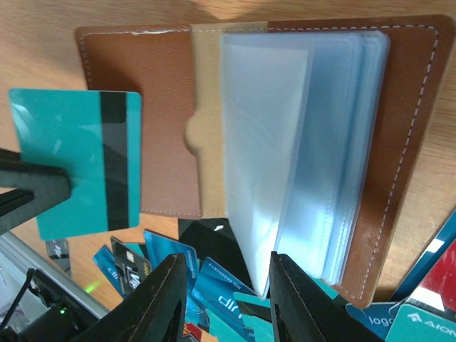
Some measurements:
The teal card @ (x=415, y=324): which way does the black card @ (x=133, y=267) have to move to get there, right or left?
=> right
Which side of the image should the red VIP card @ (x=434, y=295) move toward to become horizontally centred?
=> left
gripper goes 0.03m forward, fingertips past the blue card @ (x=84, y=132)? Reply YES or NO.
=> NO
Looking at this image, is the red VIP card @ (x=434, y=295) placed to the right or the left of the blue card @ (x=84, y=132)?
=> right
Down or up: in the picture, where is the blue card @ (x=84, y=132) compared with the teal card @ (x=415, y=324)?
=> up
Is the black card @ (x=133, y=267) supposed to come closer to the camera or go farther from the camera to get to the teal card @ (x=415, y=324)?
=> closer
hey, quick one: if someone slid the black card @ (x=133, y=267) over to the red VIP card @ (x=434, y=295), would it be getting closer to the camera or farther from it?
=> closer
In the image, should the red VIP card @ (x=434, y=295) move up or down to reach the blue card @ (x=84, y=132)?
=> up
